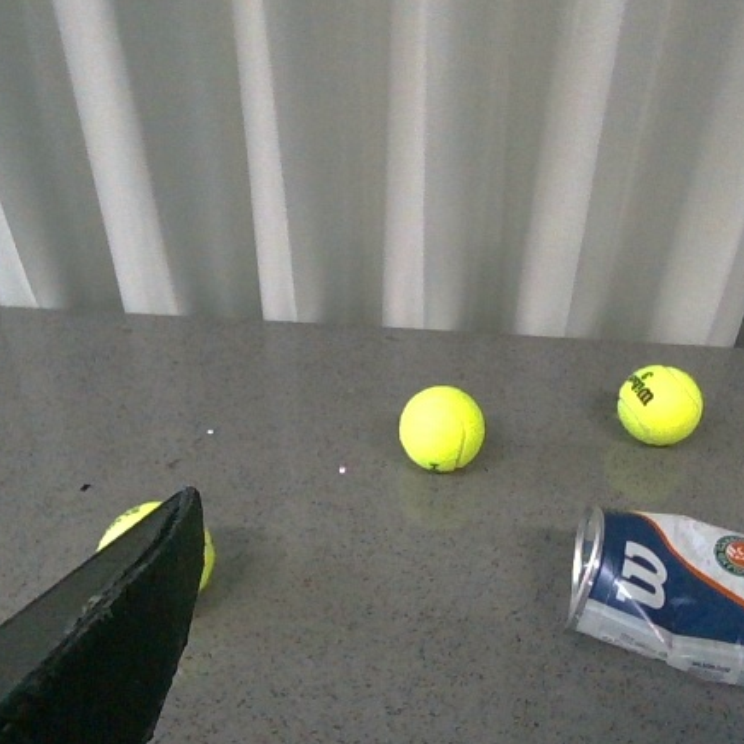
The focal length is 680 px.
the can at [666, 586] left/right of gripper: right
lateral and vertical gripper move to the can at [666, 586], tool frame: 134 mm to the right and 226 mm down
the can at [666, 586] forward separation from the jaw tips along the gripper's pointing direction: 195 mm
